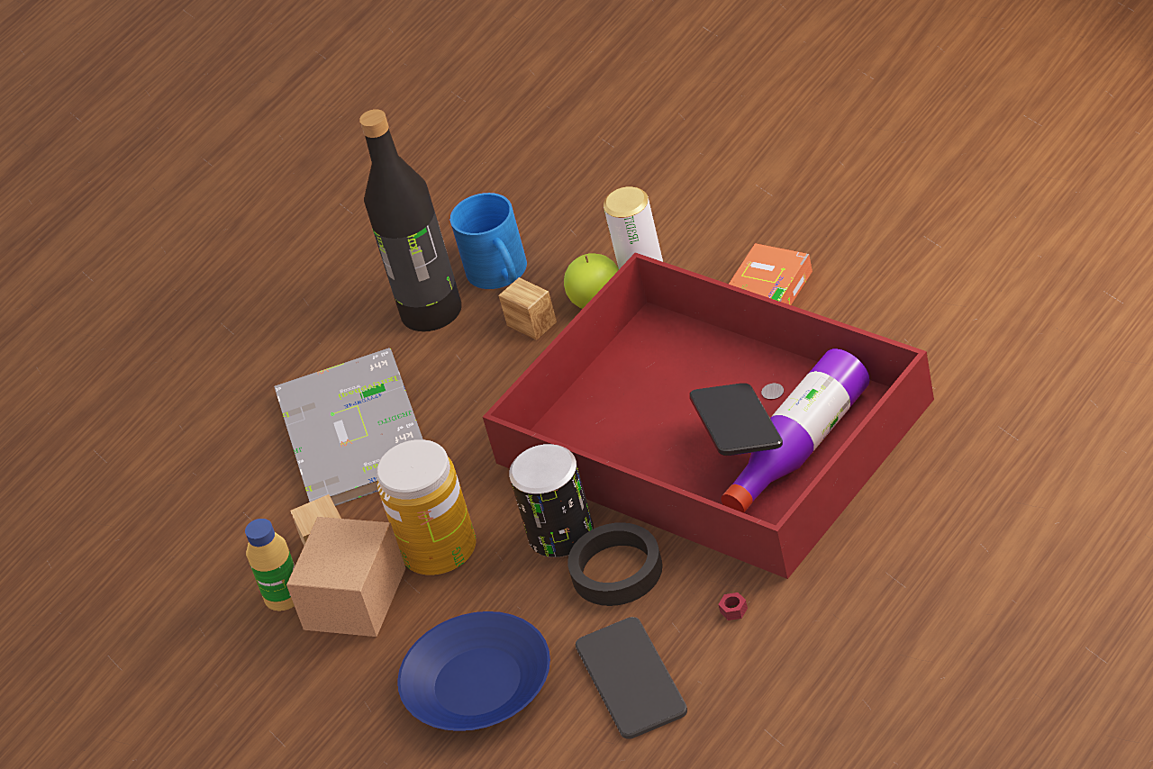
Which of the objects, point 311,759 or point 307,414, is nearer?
point 311,759

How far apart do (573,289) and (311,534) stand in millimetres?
472

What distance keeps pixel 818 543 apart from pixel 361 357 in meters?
0.646

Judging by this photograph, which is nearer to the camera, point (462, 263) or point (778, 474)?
point (778, 474)

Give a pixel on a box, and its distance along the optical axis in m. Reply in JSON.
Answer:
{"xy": [346, 576], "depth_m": 3.330}

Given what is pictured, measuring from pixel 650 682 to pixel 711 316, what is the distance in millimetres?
547

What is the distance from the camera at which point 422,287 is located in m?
3.659

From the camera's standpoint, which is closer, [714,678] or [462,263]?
[714,678]

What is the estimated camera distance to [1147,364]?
3.436 m

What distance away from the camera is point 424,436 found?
3577mm

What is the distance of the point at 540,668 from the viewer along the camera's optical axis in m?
3.259

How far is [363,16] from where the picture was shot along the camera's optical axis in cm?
419.7

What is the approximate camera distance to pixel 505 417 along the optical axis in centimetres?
349.7

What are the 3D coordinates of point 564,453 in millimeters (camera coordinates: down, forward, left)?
(75, 3352, 13)

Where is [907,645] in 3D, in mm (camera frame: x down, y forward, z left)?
(270, 3209, -343)

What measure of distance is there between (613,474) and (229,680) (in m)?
0.473

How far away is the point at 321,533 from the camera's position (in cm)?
338.5

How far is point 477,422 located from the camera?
11.731ft
